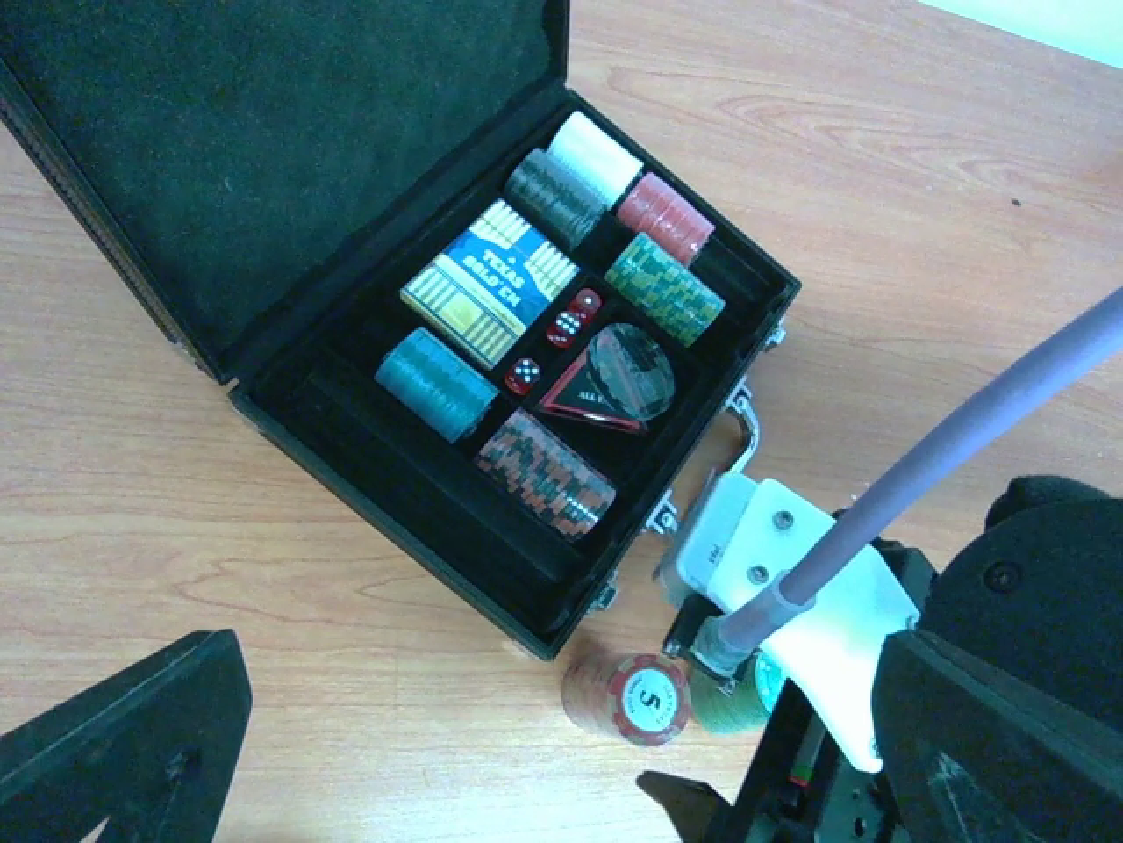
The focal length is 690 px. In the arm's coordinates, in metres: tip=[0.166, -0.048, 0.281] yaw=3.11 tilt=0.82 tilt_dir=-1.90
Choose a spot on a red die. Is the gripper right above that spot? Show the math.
Red die: pixel (523, 373)
Where the gripper would land: (396, 665)
Gap right in the image ~ 0.056 m
Gap up in the image ~ 0.157 m
Image right, in the arm's axes = (cos(yaw), sin(yaw)) = (cos(3.11), sin(3.11)) = (-1.000, 0.032)
Image up, in the arm's axes = (-sin(yaw), cos(yaw)) = (-0.032, -1.000)
Move = gap right * image right + gap up * image up = 0.056 * (-1.000, 0.032) + 0.157 * (-0.032, -1.000) = (-0.061, -0.155) m
Target = tip + move = (0.166, -0.048) + (-0.061, -0.155) = (0.105, -0.203) m
Distance to move = sqrt((-0.061)**2 + (-0.155)**2) = 0.167 m
Lined up (within 0.02 m)? 0.167 >= 0.02, so no
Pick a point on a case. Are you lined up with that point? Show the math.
Case: pixel (267, 158)
Where the gripper would land: (396, 665)
Gap right in the image ~ -0.079 m
Gap up in the image ~ 0.203 m
Image right, in the arm's axes = (cos(yaw), sin(yaw)) = (cos(3.11), sin(3.11)) = (-1.000, 0.032)
Image up, in the arm's axes = (-sin(yaw), cos(yaw)) = (-0.032, -1.000)
Move = gap right * image right + gap up * image up = -0.079 * (-1.000, 0.032) + 0.203 * (-0.032, -1.000) = (0.073, -0.206) m
Target = tip + move = (0.166, -0.048) + (0.073, -0.206) = (0.239, -0.254) m
Distance to move = sqrt(0.073**2 + (-0.206)**2) = 0.219 m
Lined up (within 0.02 m)? 0.219 >= 0.02, so no
